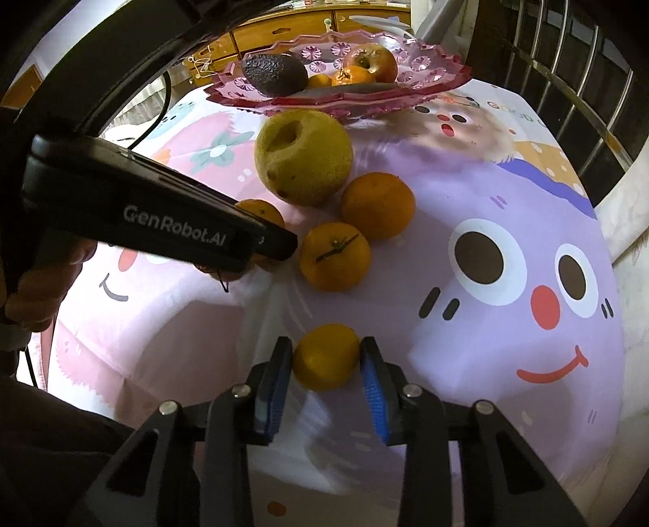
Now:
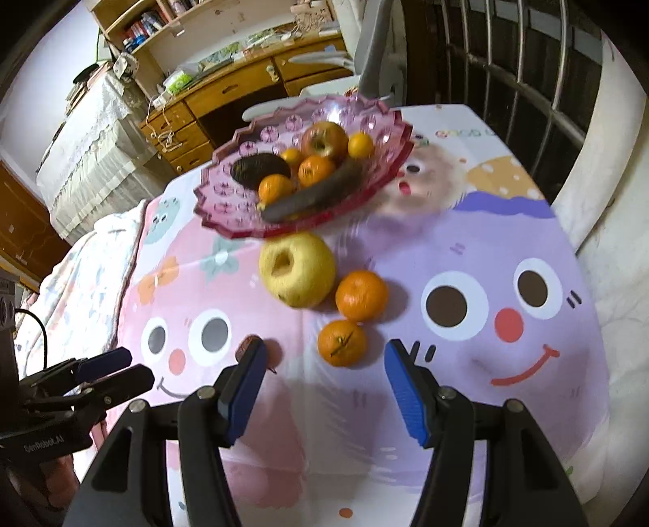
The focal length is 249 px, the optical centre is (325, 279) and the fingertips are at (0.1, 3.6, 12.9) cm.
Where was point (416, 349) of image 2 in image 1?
[433, 298]
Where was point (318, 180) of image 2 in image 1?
[355, 83]
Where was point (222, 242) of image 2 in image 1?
[224, 137]
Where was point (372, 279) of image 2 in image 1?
[397, 183]
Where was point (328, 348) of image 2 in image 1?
[315, 248]
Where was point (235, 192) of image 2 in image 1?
[256, 90]
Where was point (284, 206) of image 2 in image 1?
[307, 94]
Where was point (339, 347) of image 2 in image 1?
[331, 252]
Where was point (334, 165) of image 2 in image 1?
[376, 80]
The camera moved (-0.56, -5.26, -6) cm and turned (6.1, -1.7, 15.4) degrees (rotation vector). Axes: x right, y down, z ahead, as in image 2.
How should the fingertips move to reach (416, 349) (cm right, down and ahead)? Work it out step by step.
Same point in image 1: (433, 298)
Lens distortion: too large to triangulate
Depth: about 19.8 cm
Right of the camera: about 7.8 cm
Down from the camera: about 6.0 cm
Offset = (right, down, depth) - fingertips = (7.8, 6.0, 19.8) - (0.1, 3.6, 12.9) = (7.7, 2.4, 6.9) cm
Would closing now pinch that exact spot? no
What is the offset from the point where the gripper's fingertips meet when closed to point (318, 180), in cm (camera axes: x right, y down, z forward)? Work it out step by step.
Same point in image 1: (355, 83)
Lens distortion: too large to triangulate
Depth: about 25.9 cm
Right of the camera: about -0.8 cm
Down from the camera: about -10.9 cm
Offset = (right, down, depth) - fingertips = (-0.8, -10.9, 25.9) - (0.1, 3.6, 12.9) = (-0.9, -14.5, 13.0) cm
Would closing now pinch that exact spot? no
